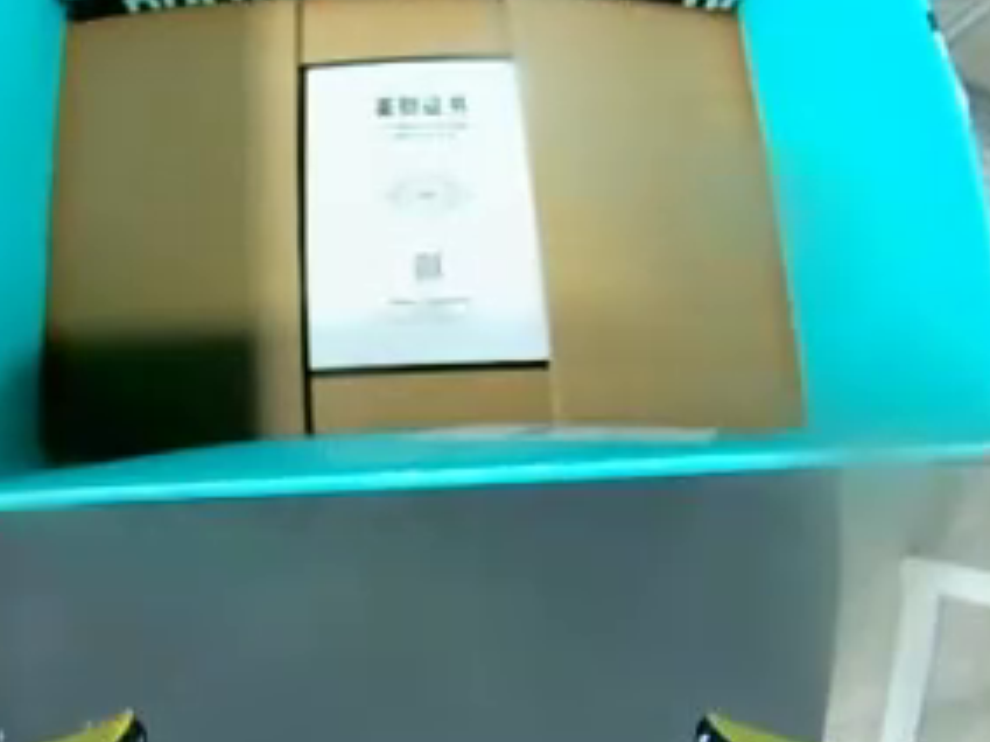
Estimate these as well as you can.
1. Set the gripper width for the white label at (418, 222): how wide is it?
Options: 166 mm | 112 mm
112 mm
